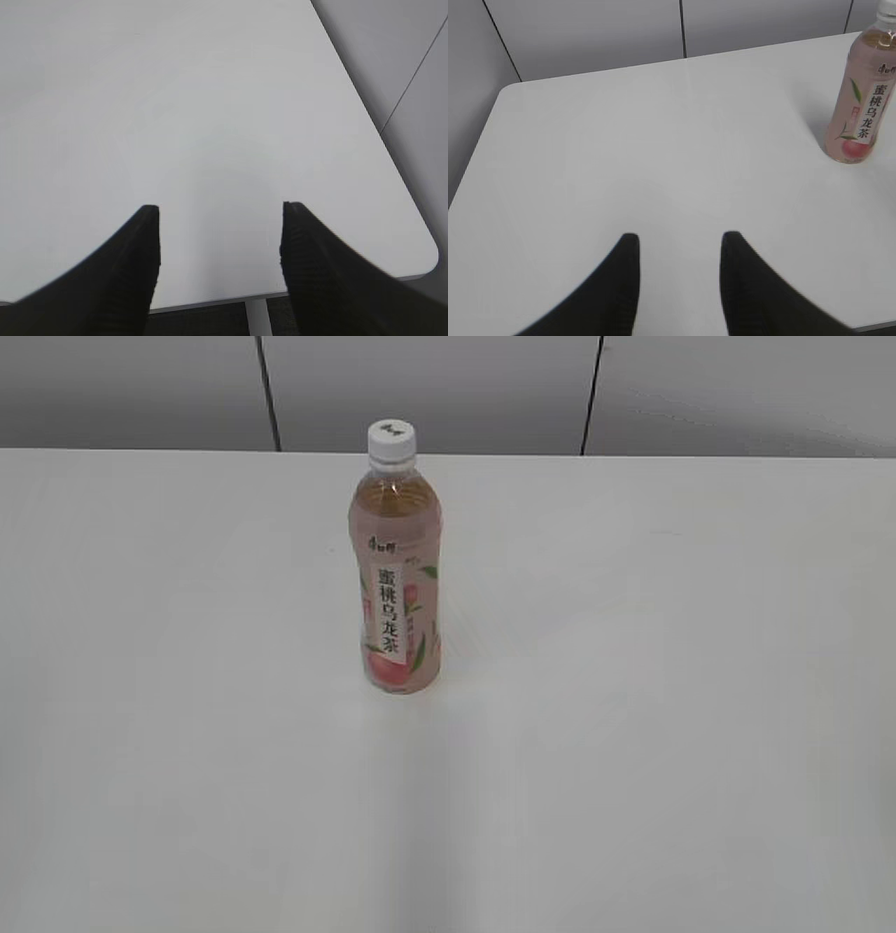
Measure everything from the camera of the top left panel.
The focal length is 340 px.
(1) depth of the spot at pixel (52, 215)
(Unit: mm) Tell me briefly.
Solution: I'd say 371mm.
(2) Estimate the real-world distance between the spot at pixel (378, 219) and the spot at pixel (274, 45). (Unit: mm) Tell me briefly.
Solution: Roughly 310mm in a straight line.
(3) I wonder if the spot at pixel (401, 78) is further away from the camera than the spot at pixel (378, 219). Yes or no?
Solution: yes
